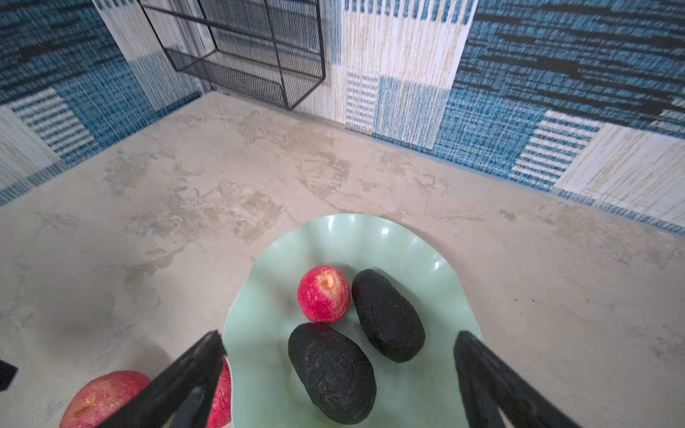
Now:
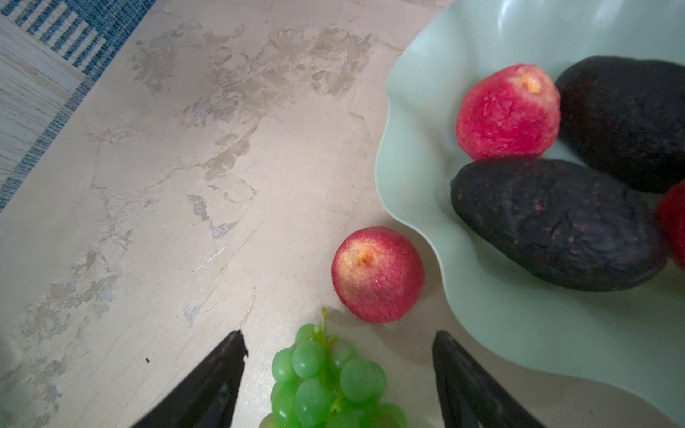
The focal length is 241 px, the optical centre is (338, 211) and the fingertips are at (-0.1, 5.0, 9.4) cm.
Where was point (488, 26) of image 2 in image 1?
[327, 235]
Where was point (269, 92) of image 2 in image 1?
[203, 224]
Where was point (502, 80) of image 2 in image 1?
[314, 275]
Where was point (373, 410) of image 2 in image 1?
out of view
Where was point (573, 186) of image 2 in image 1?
[332, 355]
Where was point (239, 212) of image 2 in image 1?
[139, 317]
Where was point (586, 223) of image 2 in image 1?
[332, 379]
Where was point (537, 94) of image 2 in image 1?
[328, 288]
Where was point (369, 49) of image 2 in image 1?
[279, 215]
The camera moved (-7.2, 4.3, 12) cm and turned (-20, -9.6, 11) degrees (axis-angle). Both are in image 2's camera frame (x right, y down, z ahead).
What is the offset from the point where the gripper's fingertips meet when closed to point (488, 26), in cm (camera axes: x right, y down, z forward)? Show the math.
In image 1: (327, 235)
Lens distortion: small
With the camera's turn undone = (327, 235) rotated by (20, 9.6, -11) degrees = (365, 147)
Shift in x = 365 - 488 = -123 px
Pixels from centre = 365 - 338 = 27 px
Depth = (focal length · move right - pixels from centre · move ahead) / shift = (241 · (-7.2) - 27 · 12) / (-123) = (-1735.2 - 324) / (-123) = -2059.2 / (-123) = 16.7 cm
Right of the camera ≈ 10.4 cm
Down from the camera ≈ -12.0 cm
From the fingertips = (right, down, depth) - fingertips = (10.4, -12.0, 16.7) - (-0.1, 5.0, 9.4) = (10.5, -17.0, 7.3) cm
Between the fingers? no
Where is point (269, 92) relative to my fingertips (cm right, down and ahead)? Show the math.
In image 1: (203, 224)
Lens distortion: small, but non-square pixels can throw off triangulation
Estimated depth ≈ 26.7 cm
Right of the camera ≈ -7.6 cm
Down from the camera ≈ -12.3 cm
From the fingertips = (right, down, depth) - fingertips = (-7.6, -12.3, 26.7) - (-0.1, 5.0, 9.4) = (-7.5, -17.3, 17.3) cm
Between the fingers? no
